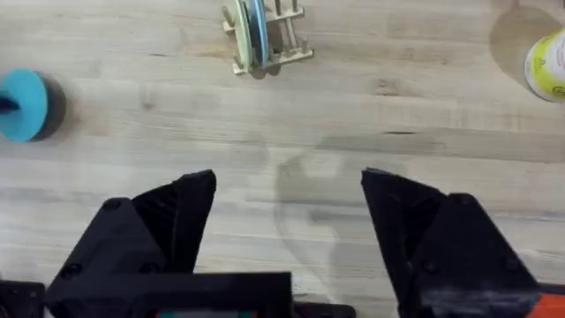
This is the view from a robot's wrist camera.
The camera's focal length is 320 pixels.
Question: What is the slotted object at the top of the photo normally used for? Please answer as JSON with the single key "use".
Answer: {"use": "holding plates upright"}

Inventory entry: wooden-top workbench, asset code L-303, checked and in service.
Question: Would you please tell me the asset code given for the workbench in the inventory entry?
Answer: The asset code given for the workbench is L-303.

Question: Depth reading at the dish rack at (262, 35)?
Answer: 40.5 centimeters

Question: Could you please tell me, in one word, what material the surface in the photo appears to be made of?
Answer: Wood

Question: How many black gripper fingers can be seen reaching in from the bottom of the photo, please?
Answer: There are two black gripper fingers.

